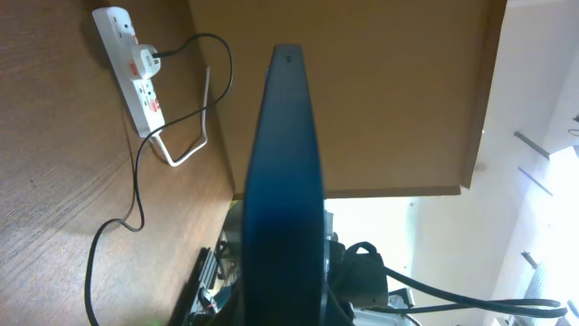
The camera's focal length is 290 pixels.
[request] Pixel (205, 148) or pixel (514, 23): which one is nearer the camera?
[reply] pixel (205, 148)
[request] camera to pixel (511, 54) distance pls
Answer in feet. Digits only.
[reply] 7.4
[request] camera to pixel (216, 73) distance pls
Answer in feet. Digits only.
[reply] 2.9
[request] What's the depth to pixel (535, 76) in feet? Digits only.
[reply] 7.5
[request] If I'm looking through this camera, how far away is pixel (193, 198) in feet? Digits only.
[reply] 2.3
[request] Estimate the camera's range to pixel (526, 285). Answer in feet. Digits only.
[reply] 10.2
